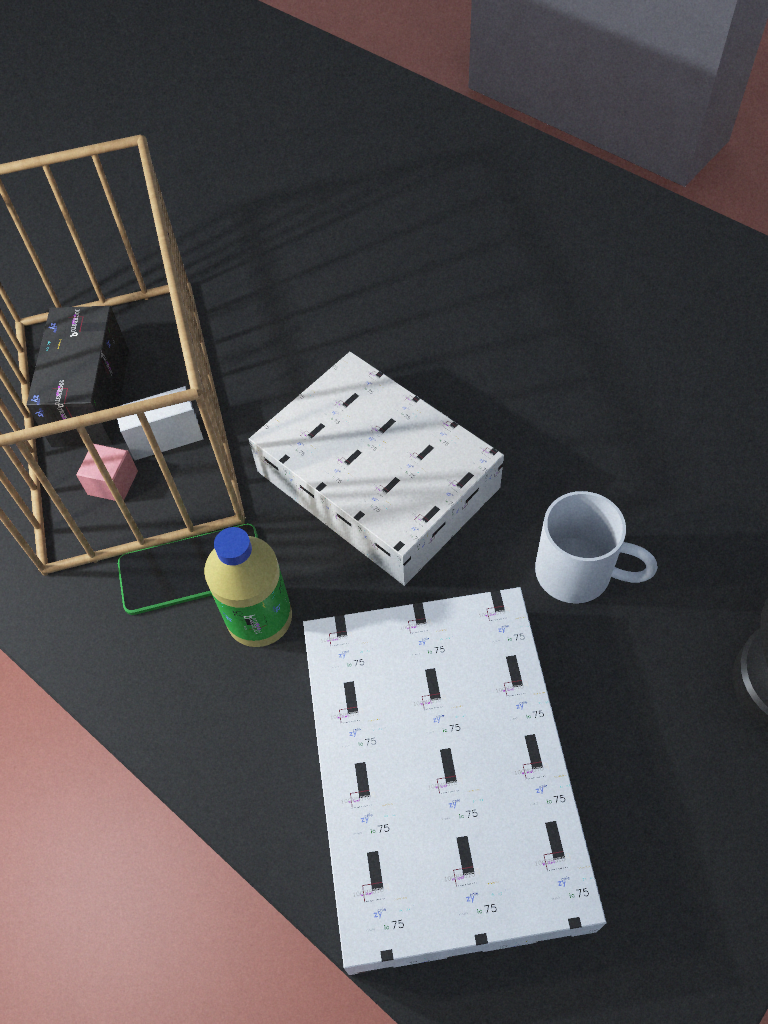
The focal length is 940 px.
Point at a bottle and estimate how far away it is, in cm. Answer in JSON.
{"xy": [248, 588], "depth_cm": 80.6}
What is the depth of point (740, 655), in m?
0.843
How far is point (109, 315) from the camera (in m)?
1.030
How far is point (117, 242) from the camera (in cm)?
119.6
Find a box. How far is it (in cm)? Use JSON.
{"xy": [164, 425], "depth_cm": 98.7}
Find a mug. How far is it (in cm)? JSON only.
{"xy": [585, 537], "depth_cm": 93.1}
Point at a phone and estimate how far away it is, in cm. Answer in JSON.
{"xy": [167, 572], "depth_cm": 93.4}
